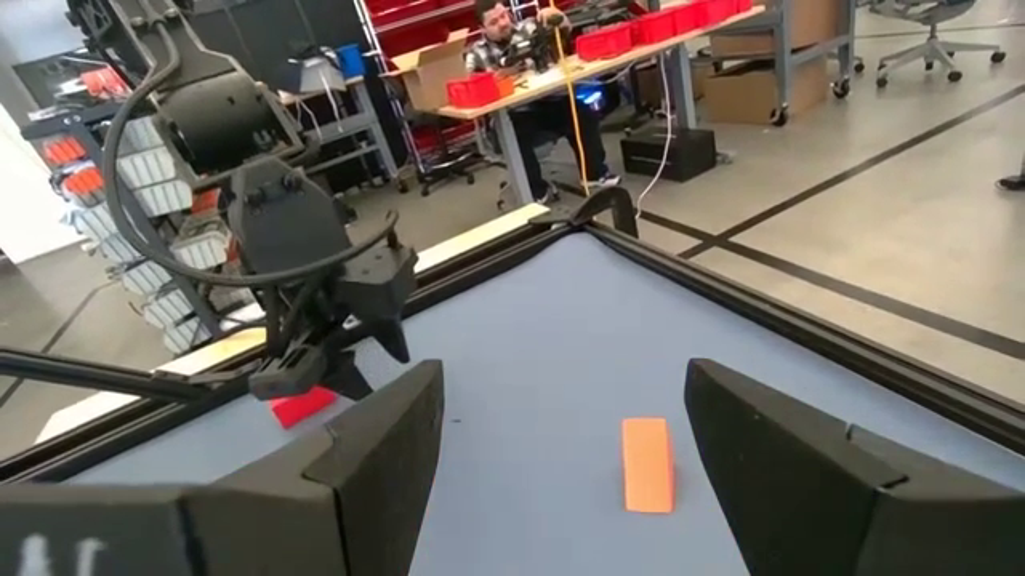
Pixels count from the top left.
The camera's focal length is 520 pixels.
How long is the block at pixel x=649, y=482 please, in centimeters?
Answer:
Roughly 5.8 centimeters
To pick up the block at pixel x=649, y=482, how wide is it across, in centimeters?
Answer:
Roughly 3.1 centimeters
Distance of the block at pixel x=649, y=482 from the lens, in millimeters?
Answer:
Roughly 327 millimeters
